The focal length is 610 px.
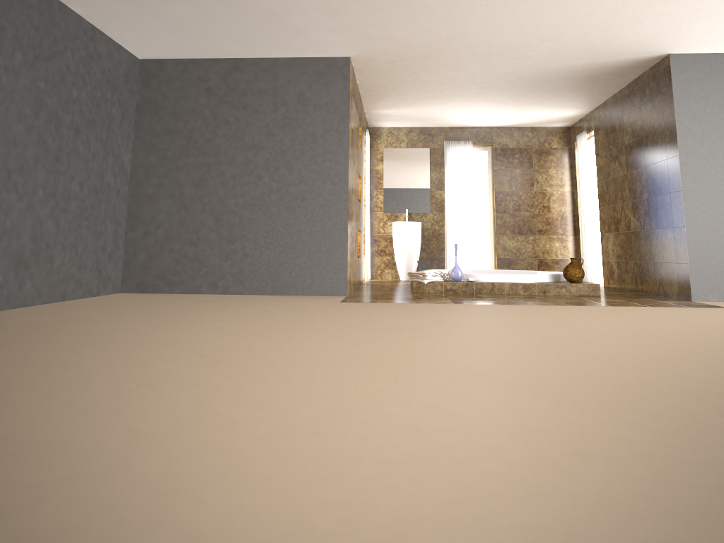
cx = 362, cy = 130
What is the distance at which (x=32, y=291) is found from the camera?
4.76m

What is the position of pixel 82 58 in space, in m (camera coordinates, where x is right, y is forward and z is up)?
(-2.53, 5.52, 0.66)

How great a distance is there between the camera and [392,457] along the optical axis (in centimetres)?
136

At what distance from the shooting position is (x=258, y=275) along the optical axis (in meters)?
6.20

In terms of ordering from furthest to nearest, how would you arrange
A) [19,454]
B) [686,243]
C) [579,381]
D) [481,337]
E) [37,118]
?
[686,243]
[37,118]
[481,337]
[579,381]
[19,454]

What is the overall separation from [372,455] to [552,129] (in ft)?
30.6

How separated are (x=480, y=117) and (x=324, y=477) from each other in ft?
27.9

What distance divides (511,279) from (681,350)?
12.8 ft

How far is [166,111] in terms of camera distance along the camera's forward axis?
21.6 feet

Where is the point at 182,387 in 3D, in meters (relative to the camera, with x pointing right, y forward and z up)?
(-0.59, 2.03, -0.85)

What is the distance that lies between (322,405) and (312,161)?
463 cm

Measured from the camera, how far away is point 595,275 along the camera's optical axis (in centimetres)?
876

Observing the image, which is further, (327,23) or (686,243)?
(686,243)

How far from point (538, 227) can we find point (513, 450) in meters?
8.82

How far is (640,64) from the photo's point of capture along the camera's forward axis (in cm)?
676

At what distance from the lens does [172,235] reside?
6.34 m

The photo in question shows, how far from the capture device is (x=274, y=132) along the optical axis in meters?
6.48

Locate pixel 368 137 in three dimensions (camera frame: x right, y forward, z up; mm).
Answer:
(103, 9335, -100)

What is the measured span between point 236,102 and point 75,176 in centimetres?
181

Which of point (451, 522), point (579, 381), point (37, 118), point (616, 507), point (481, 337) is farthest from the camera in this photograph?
point (37, 118)

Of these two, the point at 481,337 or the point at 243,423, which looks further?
the point at 481,337

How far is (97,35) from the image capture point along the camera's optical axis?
19.1 feet

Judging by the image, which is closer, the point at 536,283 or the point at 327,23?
the point at 327,23
